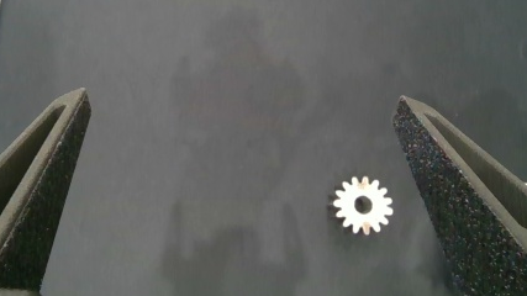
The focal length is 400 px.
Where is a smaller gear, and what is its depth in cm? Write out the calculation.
Position in the image: (361, 204)
Opposite edges: (343, 183), (380, 226)
Apparent size = sqrt((380 - 343)^2 + (226 - 183)^2) = 57 px
Actual size ≈ 5.2 cm
Depth = focal length * actual size / apparent size = 400 * 5.2 / 57 = 36.5 cm
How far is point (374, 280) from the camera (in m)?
0.368
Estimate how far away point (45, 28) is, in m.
0.455
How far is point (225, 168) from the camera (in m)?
0.404
